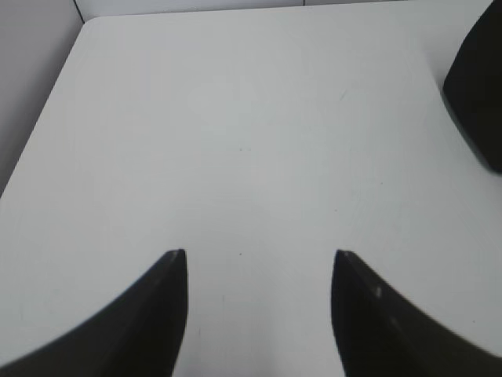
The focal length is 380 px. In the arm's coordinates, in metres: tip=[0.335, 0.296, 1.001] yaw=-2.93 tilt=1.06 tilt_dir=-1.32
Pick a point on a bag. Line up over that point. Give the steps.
Bag: at (478, 87)
Where the gripper would land: below the image
Error right in the image ≈ 0.238 m
Error up in the image ≈ 0.303 m
Image right, in the arm's axes = (cos(yaw), sin(yaw)) = (cos(-2.93), sin(-2.93)) = (-0.978, -0.210)
Image up, in the arm's axes = (-sin(yaw), cos(yaw)) = (0.210, -0.978)
Move = error right × image right + error up × image up = 0.238 × (-0.978, -0.210) + 0.303 × (0.210, -0.978) = (-0.169, -0.346) m
Target = tip + move = (0.335, 0.296) + (-0.169, -0.346) = (0.166, -0.050) m
Length of the move = √((-0.169)² + (-0.346)²) = 0.385 m
Lined up to begin with (within 0.02 m)? 0.385 ≥ 0.02, so no
